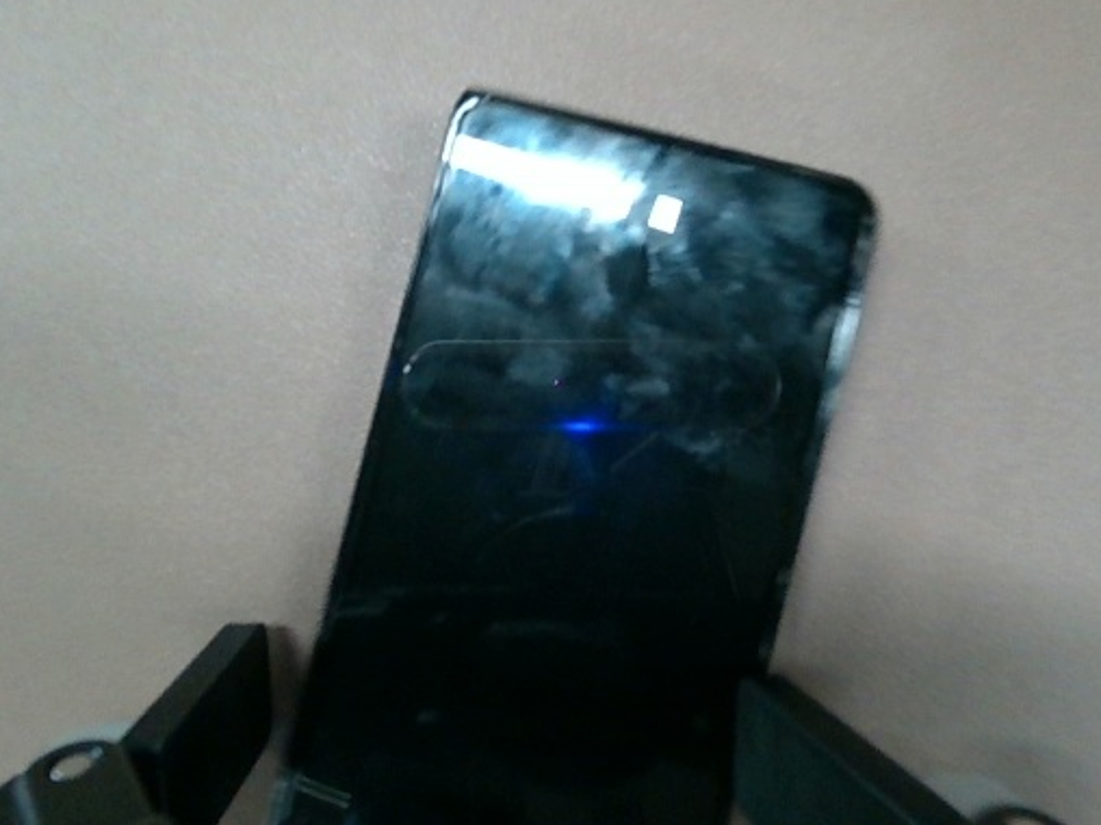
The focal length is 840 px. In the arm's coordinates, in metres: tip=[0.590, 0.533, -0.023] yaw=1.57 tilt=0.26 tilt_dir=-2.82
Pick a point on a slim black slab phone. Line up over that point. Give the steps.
Slim black slab phone: at (594, 470)
Going straight down, the gripper lands at: (522, 650)
Error right in the image ≈ 0.017 m
Error up in the image ≈ 0.035 m
Image right, in the arm's axes = (cos(yaw), sin(yaw)) = (cos(1.57), sin(1.57)) = (0.001, 1.000)
Image up, in the arm's axes = (-sin(yaw), cos(yaw)) = (-1.000, 0.001)
Move = error right × image right + error up × image up = 0.017 × (0.001, 1.000) + 0.035 × (-1.000, 0.001) = (-0.035, 0.017) m
Goal = tip + move = (0.590, 0.533) + (-0.035, 0.017) = (0.555, 0.550) m
Distance to move = √((-0.035)² + 0.017²) = 0.039 m
Already lined up (within 0.02 m)? 0.039 ≥ 0.02, so no
